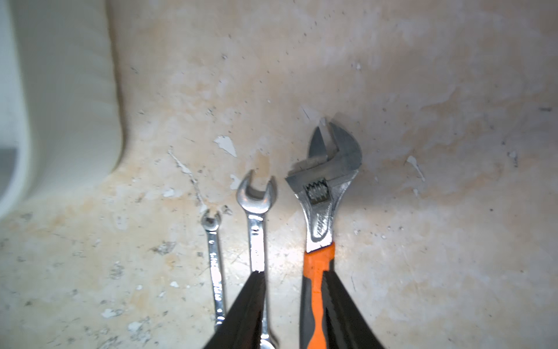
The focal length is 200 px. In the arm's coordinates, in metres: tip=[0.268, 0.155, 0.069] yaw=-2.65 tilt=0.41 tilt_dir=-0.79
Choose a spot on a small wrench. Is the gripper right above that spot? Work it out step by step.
Small wrench: pixel (215, 257)
Where the gripper would land: (292, 234)
Error right in the image ≈ -0.065 m
Error up in the image ≈ -0.021 m
Image right, in the arm's axes = (cos(yaw), sin(yaw)) = (cos(-2.65), sin(-2.65)) = (-0.882, -0.472)
Image up, in the arm's axes = (-sin(yaw), cos(yaw)) = (0.472, -0.882)
Move = error right · image right + error up · image up = -0.065 · (-0.882, -0.472) + (-0.021) · (0.472, -0.882) = (0.047, 0.049) m
New position = tip + move = (0.268, 0.155) + (0.047, 0.049) = (0.315, 0.204) m
Length of the move = √(0.047² + 0.049²) = 0.068 m
Lined up (within 0.02 m)? 0.068 ≥ 0.02, so no
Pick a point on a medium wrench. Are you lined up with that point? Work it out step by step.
Medium wrench: pixel (257, 229)
Where the gripper would land: (292, 234)
Error right in the image ≈ -0.029 m
Error up in the image ≈ 0.004 m
Image right, in the arm's axes = (cos(yaw), sin(yaw)) = (cos(-2.65), sin(-2.65)) = (-0.882, -0.472)
Image up, in the arm's axes = (-sin(yaw), cos(yaw)) = (0.472, -0.882)
Move = error right · image right + error up · image up = -0.029 · (-0.882, -0.472) + 0.004 · (0.472, -0.882) = (0.027, 0.010) m
New position = tip + move = (0.268, 0.155) + (0.027, 0.010) = (0.295, 0.165) m
Length of the move = √(0.027² + 0.010²) = 0.029 m
Lined up (within 0.02 m)? 0.029 ≥ 0.02, so no
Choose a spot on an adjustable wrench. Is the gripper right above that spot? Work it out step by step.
Adjustable wrench: pixel (326, 193)
Where the gripper would land: (292, 234)
Error right in the image ≈ 0.026 m
Error up in the image ≈ 0.033 m
Image right, in the arm's axes = (cos(yaw), sin(yaw)) = (cos(-2.65), sin(-2.65)) = (-0.882, -0.472)
Image up, in the arm's axes = (-sin(yaw), cos(yaw)) = (0.472, -0.882)
Move = error right · image right + error up · image up = 0.026 · (-0.882, -0.472) + 0.033 · (0.472, -0.882) = (-0.007, -0.041) m
New position = tip + move = (0.268, 0.155) + (-0.007, -0.041) = (0.261, 0.114) m
Length of the move = √((-0.007)² + (-0.041)²) = 0.042 m
Lined up (within 0.02 m)? 0.042 ≥ 0.02, so no
